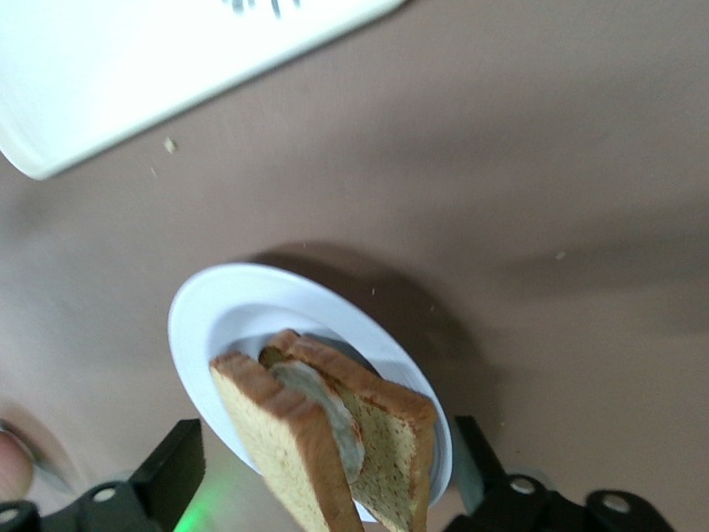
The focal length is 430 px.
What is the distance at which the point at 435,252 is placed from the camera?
0.223 meters

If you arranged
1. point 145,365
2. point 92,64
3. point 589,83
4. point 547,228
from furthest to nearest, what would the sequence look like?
point 145,365 → point 92,64 → point 547,228 → point 589,83

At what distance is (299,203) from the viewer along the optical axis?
249mm

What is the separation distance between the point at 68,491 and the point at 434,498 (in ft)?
2.911

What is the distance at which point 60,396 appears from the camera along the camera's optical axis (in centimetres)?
59.0

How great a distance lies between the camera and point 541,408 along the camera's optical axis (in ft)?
0.786

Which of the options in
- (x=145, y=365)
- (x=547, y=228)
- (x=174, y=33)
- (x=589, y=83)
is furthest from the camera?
(x=145, y=365)

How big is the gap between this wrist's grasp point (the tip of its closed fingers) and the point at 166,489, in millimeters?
62

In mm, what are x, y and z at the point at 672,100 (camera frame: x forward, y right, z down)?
(152, 113, -60)

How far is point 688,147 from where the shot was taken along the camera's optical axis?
0.157m

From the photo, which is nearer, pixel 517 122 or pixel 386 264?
pixel 517 122

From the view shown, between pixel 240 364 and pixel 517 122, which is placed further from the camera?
pixel 240 364

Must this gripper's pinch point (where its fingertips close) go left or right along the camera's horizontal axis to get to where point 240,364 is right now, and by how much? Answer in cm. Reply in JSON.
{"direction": "left", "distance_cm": 5.5}

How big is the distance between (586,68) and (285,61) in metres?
0.135

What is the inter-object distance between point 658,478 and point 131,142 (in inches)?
14.77

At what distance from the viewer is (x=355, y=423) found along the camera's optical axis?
0.806 feet

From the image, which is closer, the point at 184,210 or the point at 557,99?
the point at 557,99

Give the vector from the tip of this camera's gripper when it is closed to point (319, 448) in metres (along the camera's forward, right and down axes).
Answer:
(0.037, -0.007, 0.025)

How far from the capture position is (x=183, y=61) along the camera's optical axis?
237 millimetres

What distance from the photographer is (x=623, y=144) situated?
6.50 inches

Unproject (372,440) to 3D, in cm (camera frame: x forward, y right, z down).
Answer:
(24.3, 0.9, 9.8)

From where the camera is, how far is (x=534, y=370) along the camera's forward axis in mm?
230

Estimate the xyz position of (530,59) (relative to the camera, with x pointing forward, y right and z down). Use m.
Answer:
(0.166, 0.068, -0.081)

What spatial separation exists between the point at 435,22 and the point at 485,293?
128 mm

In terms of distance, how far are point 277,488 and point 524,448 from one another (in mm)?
151

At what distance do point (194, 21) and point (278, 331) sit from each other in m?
0.188

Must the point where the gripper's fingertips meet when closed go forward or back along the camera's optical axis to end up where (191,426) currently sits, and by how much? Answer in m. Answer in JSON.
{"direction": "back", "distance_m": 0.023}
